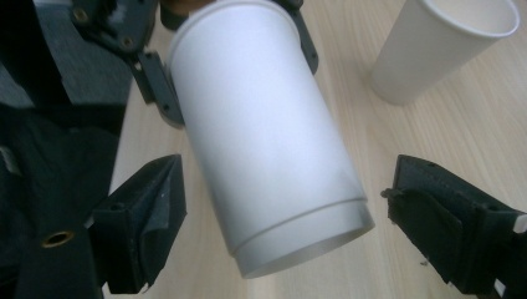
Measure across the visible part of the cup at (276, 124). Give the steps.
Physical span ≈ 6.2 cm
Endpoints: (197, 155), (326, 106)
Apparent span = √((326 − 197)² + (155 − 106)²) = 138 px
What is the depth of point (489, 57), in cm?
35.9
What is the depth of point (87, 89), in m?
0.895
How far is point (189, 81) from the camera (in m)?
0.126
